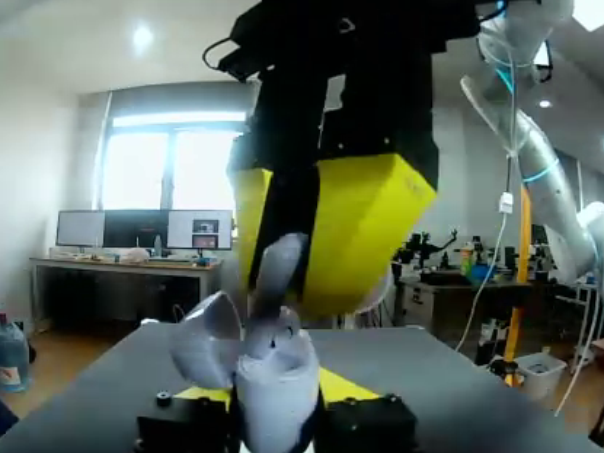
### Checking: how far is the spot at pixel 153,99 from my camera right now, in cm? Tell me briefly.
Relative to the camera, the spot at pixel 153,99 sits at a depth of 277.9 cm.

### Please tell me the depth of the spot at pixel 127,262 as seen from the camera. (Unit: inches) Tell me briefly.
From the viewpoint of this photo, the spot at pixel 127,262 is 77.5 in away.

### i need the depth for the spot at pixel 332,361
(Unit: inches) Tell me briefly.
The range from the camera to the spot at pixel 332,361 is 19.6 in.

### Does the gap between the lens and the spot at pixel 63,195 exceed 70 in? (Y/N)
Y

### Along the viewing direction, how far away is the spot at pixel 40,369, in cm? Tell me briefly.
The camera is separated from the spot at pixel 40,369 by 131.3 cm.

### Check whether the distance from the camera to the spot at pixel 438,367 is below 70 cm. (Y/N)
Y

